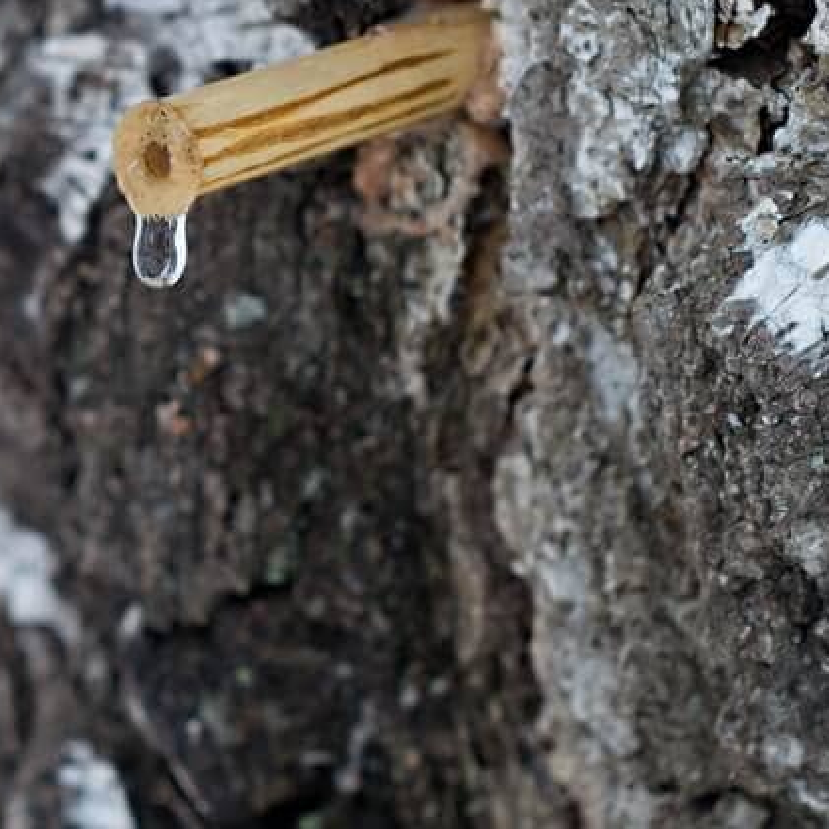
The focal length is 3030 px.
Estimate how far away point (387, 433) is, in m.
0.403
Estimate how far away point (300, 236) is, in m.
0.394
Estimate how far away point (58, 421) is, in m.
0.417
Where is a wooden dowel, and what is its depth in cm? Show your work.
Location: (298, 108)
Endpoints: (116, 175), (488, 40)
Size in pixels = sqrt((488 - 116)^2 + (175 - 40)^2) = 396 px
Actual size ≈ 4.5 cm
Depth = focal length * actual size / size in pixels = 3030 * 4.5 / 396 = 34.4 cm
